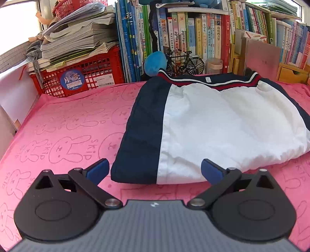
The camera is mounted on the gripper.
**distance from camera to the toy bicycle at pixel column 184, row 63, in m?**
approx. 0.44 m

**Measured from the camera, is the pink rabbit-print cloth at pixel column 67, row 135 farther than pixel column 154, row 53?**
no

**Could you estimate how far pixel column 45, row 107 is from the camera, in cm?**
approx. 42 cm

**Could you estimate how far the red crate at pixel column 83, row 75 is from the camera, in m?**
approx. 0.42 m

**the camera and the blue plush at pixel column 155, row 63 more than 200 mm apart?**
yes

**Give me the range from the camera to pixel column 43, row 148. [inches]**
approx. 11 in

